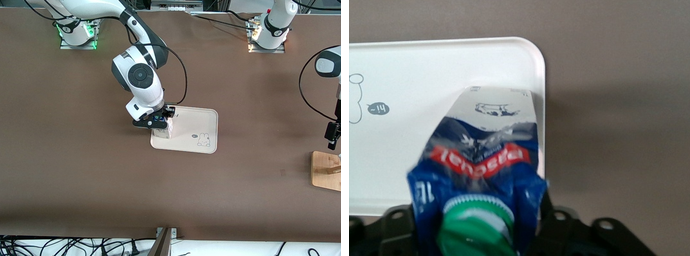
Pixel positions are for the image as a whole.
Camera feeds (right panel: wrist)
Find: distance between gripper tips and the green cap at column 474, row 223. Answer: about 71 mm
